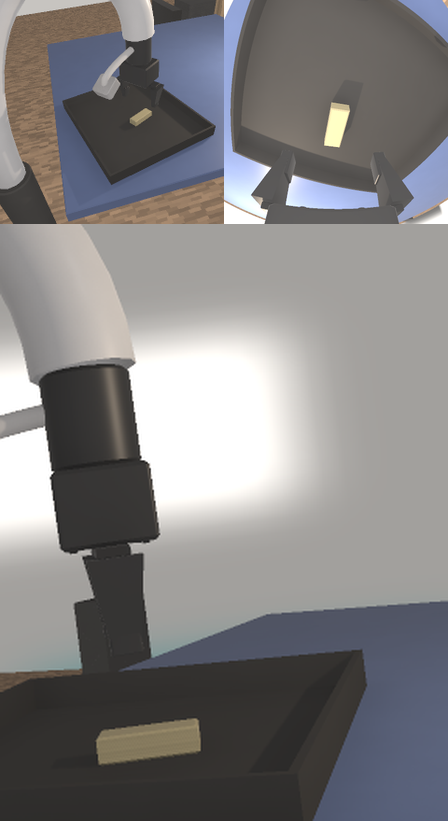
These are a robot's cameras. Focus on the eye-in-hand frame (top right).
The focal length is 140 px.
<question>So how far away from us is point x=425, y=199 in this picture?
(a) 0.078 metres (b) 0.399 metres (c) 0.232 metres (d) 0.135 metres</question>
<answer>b</answer>
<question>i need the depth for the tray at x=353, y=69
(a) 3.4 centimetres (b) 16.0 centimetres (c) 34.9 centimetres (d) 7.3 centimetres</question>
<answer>b</answer>
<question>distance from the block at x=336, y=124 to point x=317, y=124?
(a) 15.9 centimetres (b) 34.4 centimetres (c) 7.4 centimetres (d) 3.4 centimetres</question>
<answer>d</answer>
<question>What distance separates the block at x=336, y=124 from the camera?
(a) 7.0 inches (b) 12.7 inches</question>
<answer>a</answer>
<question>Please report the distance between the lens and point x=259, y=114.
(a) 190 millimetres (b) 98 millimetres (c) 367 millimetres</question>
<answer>a</answer>
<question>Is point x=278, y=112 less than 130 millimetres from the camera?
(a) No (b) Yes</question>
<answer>a</answer>
